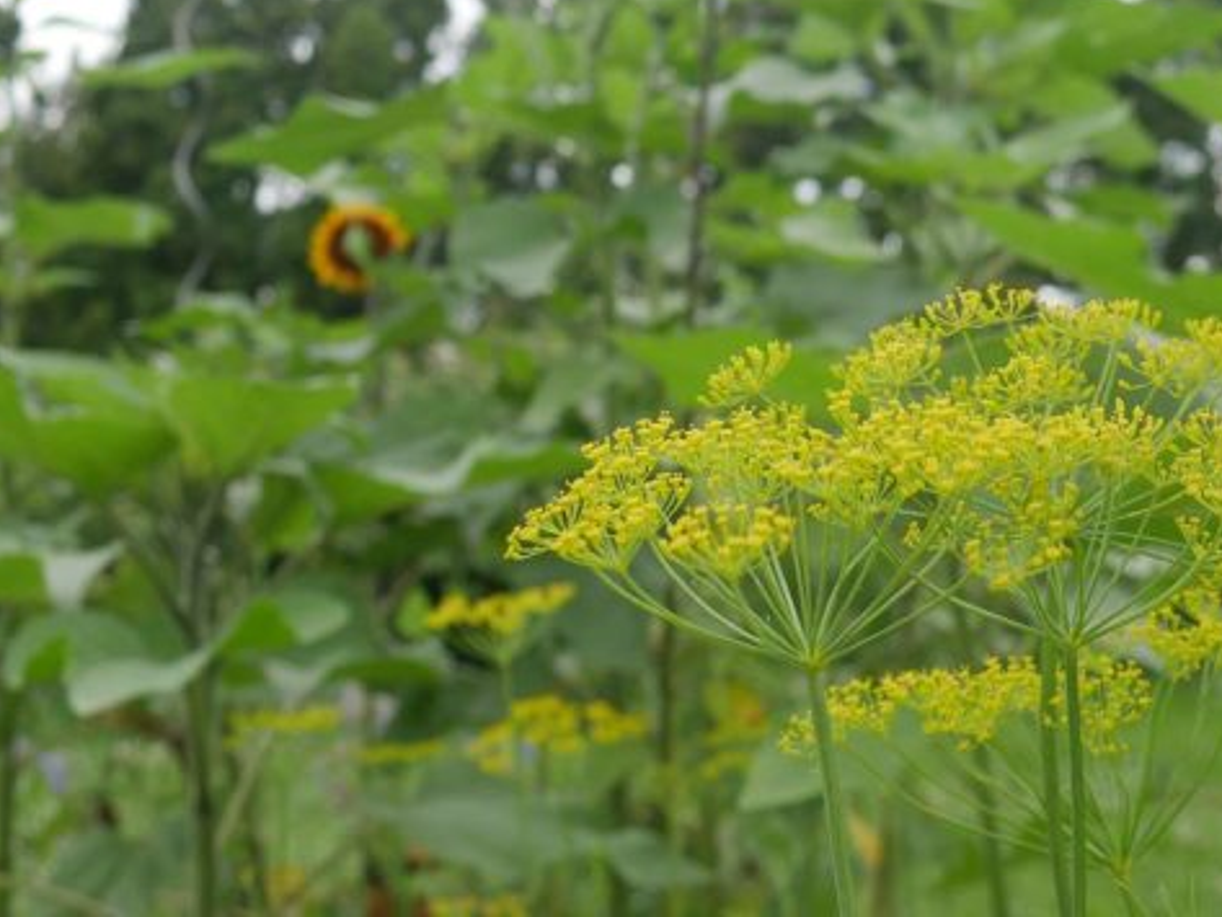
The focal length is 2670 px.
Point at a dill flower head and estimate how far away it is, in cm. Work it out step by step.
Location: (983, 703)
Edge pixels: (789, 721), (1153, 696)
Span in the image = sqrt((1153 - 789)^2 + (721 - 696)^2) = 365 px
Actual span: about 8.9 cm
Depth = focal length * actual span / span in the image = 2670 * 8.9 / 365 = 65.1 cm
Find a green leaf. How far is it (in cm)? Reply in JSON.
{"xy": [1169, 293], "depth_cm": 112.0}
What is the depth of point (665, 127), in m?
1.666
